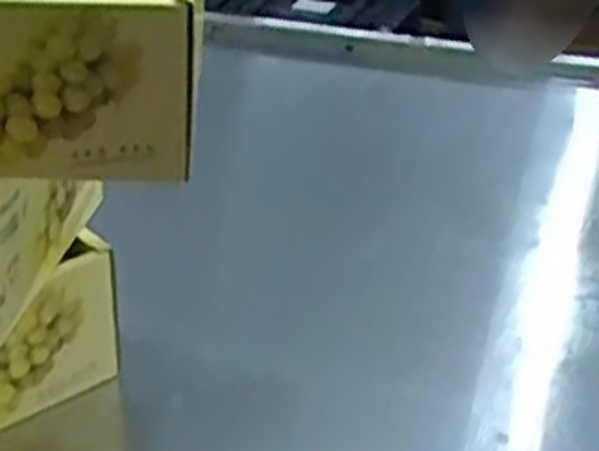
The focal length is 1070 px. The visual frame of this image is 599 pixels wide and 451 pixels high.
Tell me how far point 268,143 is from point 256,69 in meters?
0.142

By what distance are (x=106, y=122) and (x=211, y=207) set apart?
4.113 ft

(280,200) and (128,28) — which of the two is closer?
(128,28)

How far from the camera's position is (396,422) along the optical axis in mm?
728

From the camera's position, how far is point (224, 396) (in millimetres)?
766

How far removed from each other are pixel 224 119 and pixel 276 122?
10.3 cm

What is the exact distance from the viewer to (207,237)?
6.176ft

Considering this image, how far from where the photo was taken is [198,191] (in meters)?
1.825

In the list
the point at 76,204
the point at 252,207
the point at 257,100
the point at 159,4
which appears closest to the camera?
the point at 159,4

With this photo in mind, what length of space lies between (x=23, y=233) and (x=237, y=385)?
0.655 ft

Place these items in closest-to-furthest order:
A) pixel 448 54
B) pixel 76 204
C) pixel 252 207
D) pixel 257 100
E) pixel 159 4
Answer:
pixel 159 4
pixel 76 204
pixel 448 54
pixel 257 100
pixel 252 207

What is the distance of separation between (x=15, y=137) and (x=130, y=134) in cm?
6.3

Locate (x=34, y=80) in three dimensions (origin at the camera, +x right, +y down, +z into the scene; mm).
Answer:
(-141, -77, 560)

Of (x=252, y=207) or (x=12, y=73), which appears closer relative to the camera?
(x=12, y=73)

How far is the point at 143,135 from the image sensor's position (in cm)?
58.7

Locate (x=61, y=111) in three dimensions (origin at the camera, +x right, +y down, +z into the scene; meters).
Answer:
(-0.128, -0.061, 0.572)

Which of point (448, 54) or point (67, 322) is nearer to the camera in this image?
point (67, 322)

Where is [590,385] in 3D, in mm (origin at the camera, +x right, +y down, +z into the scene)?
(224, 123, 853)

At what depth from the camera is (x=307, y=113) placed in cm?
153.6

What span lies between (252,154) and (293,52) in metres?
0.271

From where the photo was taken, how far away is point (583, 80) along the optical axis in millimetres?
1367

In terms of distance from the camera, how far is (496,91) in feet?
4.150

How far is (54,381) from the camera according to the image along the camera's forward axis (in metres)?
0.743
